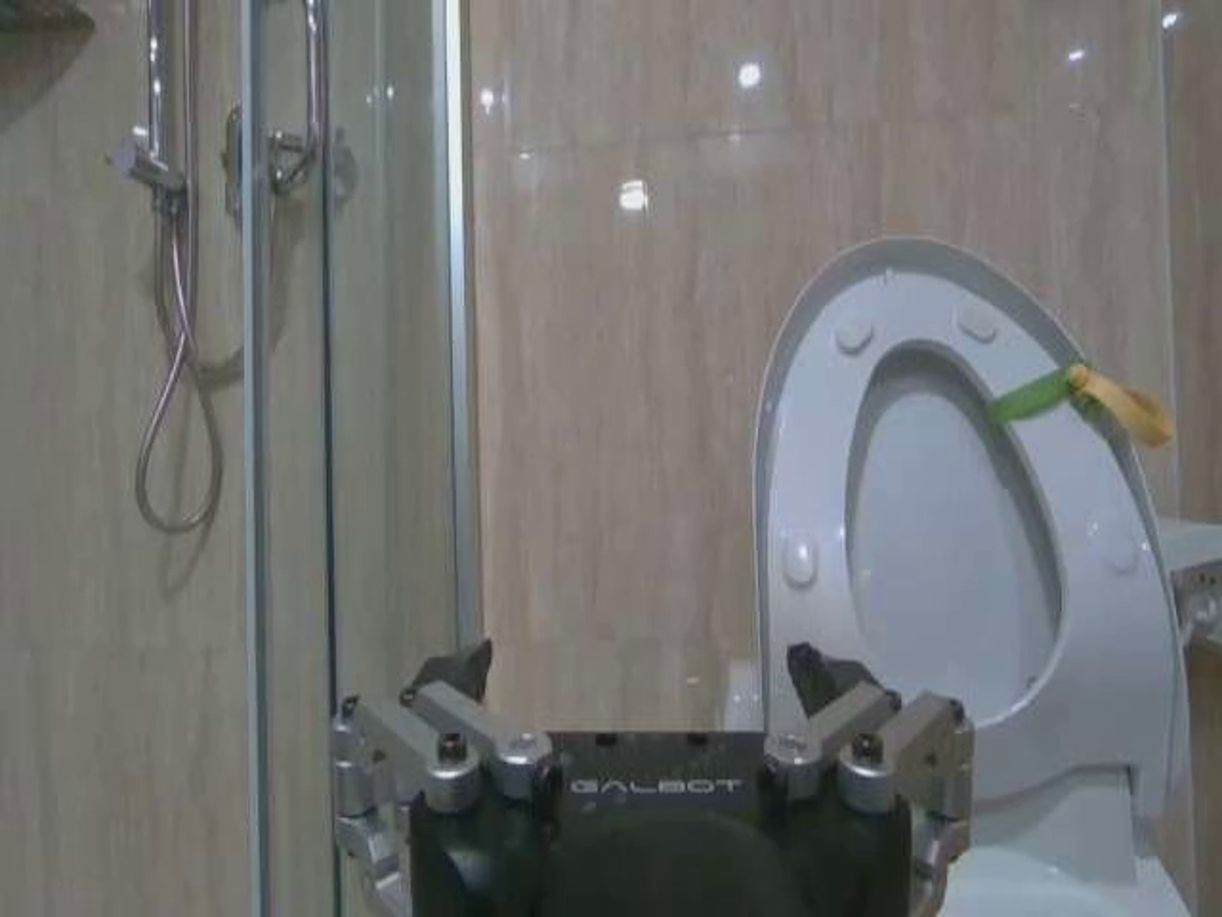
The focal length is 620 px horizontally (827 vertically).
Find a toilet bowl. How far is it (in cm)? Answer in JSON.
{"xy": [948, 549], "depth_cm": 66.4}
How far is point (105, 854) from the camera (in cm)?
100.8
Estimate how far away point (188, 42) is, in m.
1.07
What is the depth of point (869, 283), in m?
0.72
